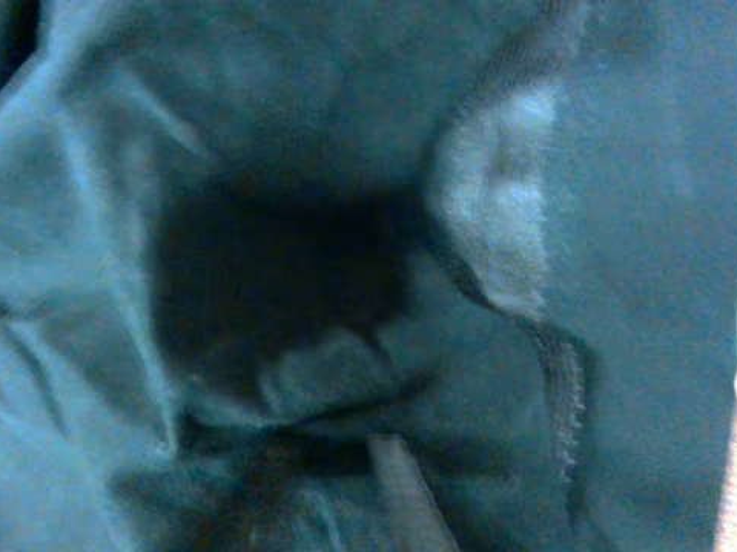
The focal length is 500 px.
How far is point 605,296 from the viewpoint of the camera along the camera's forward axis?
0.091m

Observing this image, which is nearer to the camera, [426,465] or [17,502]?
[426,465]

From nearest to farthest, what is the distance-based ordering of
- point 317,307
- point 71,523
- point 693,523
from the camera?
1. point 693,523
2. point 317,307
3. point 71,523

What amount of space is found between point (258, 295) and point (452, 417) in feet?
0.178

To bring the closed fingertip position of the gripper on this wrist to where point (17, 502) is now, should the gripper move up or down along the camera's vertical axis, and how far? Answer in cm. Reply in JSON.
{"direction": "down", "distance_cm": 5.6}

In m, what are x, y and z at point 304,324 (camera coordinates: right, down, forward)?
(-0.016, 0.012, 0.120)

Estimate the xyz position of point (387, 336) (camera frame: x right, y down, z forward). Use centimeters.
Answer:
(0.4, 1.4, 11.5)

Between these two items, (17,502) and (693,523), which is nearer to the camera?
(693,523)

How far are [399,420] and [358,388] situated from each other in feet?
0.039

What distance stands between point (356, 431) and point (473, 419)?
27 mm

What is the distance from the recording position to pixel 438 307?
0.370 feet

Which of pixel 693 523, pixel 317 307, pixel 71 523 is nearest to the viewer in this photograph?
pixel 693 523

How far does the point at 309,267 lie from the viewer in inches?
4.82

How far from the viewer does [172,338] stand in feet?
0.399

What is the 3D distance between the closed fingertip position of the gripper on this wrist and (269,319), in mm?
40

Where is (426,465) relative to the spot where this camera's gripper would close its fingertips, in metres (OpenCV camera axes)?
(0.019, 0.009, 0.020)

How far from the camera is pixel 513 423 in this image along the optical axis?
0.106 meters

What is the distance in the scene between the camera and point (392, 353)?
4.49 inches

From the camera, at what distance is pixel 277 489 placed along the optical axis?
0.068 meters

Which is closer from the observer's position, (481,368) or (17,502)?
(481,368)

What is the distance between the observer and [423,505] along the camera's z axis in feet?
0.213

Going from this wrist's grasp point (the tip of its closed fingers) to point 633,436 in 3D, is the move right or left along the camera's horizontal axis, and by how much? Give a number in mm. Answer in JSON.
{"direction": "right", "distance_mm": 55}

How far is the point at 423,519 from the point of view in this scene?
0.202 feet

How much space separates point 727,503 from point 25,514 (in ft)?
0.747

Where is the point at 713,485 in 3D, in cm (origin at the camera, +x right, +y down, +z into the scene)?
(6.2, 3.8, 9.3)

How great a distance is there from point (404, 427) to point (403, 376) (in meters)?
0.012
